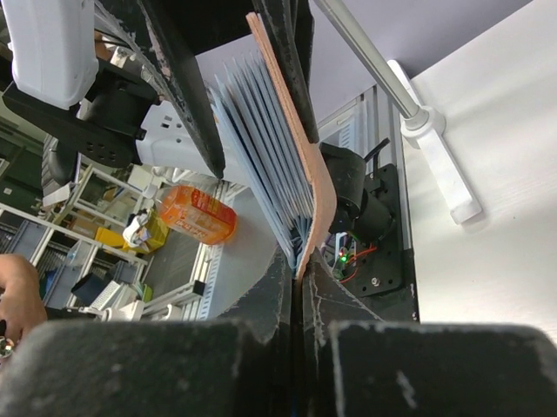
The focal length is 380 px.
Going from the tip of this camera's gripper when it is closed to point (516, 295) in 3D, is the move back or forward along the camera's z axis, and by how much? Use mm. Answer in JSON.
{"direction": "forward", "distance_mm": 194}

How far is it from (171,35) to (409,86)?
51.8 cm

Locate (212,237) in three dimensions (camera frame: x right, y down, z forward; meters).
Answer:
(-0.143, 0.064, 0.838)

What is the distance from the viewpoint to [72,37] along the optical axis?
314mm

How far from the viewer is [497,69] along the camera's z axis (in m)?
0.49

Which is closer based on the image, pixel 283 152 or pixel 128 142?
pixel 283 152

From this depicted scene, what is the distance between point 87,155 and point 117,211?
4.42m

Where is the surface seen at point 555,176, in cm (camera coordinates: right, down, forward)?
(28.4, -3.3, 36.5)

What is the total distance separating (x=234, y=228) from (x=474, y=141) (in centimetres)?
53.4

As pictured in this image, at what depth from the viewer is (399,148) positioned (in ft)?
1.86

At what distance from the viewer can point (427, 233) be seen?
45.6cm

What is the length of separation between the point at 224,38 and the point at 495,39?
19.49 inches

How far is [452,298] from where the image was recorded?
0.39 meters

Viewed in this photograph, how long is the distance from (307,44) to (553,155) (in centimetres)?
33.9

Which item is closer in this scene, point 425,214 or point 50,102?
point 50,102

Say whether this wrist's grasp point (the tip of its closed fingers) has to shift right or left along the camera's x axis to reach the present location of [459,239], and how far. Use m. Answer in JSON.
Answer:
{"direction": "right", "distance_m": 0.199}

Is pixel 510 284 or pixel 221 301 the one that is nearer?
pixel 510 284

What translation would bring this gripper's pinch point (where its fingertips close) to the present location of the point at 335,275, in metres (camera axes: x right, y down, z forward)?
(0.072, 0.077, 0.371)

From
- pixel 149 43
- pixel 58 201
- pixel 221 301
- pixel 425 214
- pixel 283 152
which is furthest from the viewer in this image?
pixel 221 301

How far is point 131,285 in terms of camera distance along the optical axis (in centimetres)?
342.1

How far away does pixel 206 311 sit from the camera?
0.78 metres

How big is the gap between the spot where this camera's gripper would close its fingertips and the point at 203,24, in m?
0.12

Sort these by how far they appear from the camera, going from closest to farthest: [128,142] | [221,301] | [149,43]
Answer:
[149,43]
[128,142]
[221,301]

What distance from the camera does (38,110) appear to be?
37.3 cm

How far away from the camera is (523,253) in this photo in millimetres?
356

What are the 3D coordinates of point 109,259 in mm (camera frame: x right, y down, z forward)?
(-1662, 504, 3810)

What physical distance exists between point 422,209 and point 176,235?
3242mm
